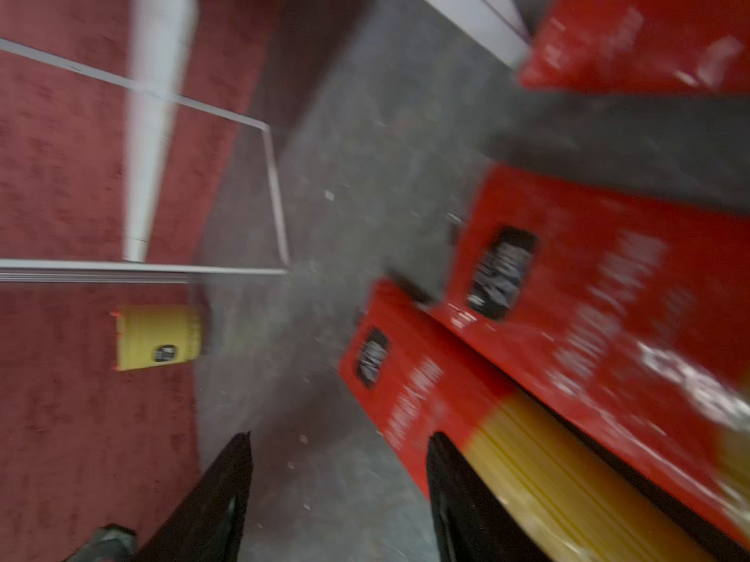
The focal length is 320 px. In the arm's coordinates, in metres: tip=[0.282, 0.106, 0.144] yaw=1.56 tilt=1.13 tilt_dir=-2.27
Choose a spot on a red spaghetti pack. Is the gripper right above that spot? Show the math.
Red spaghetti pack: at (622, 299)
Going straight down, the gripper lands at: (518, 405)
Offset right in the image ≈ 0.046 m
Offset up in the image ≈ 0.043 m
Image right, in the arm's axes = (cos(yaw), sin(yaw)) = (cos(1.56), sin(1.56)) = (0.011, 1.000)
Image up, in the arm's axes = (-sin(yaw), cos(yaw)) = (-1.000, 0.011)
Move = offset right · image right + offset up · image up = 0.046 · (0.011, 1.000) + 0.043 · (-1.000, 0.011) = (-0.042, 0.046) m
Goal = tip + move = (0.282, 0.106) + (-0.042, 0.046) = (0.240, 0.152) m
Length of the move = √((-0.042)² + 0.046²) = 0.062 m
Lined up (within 0.02 m)? 0.062 ≥ 0.02, so no
